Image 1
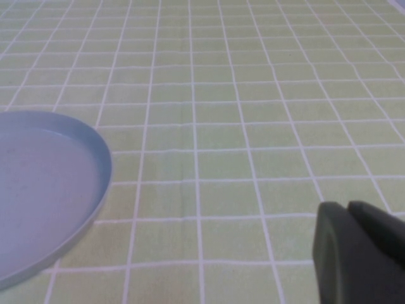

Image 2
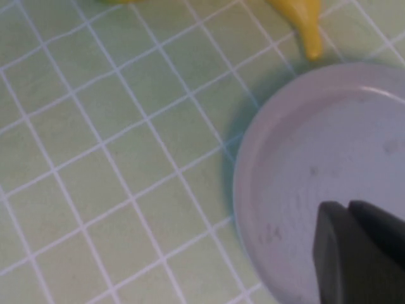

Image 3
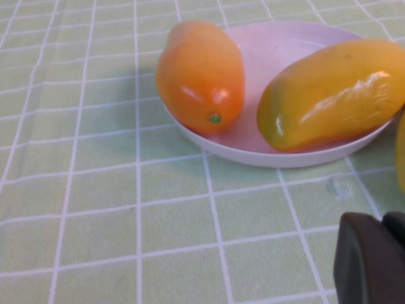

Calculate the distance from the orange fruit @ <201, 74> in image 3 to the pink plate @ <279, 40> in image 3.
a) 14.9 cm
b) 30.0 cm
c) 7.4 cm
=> a
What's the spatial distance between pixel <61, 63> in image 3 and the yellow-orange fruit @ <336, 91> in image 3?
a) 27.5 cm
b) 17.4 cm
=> a
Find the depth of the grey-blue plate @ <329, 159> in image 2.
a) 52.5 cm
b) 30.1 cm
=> b
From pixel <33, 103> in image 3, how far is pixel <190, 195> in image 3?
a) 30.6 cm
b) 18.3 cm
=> b
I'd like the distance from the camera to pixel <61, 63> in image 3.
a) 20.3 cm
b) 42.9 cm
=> b
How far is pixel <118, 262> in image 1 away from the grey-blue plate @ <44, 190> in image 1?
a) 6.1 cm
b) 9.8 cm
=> b
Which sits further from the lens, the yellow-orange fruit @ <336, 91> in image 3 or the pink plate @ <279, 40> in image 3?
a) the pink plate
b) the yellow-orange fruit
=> a
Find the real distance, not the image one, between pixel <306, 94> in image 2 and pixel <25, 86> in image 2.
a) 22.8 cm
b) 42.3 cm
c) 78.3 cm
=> a
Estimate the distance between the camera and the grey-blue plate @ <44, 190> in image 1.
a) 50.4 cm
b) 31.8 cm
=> b
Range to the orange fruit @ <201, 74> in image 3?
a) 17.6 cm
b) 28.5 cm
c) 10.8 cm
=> b
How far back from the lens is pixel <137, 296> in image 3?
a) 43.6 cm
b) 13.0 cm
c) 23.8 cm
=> c
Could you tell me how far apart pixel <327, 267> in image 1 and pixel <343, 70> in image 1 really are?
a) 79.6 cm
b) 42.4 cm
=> b
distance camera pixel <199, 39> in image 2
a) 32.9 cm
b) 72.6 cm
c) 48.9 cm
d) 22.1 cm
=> a
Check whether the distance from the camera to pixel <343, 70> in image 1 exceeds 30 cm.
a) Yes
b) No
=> a
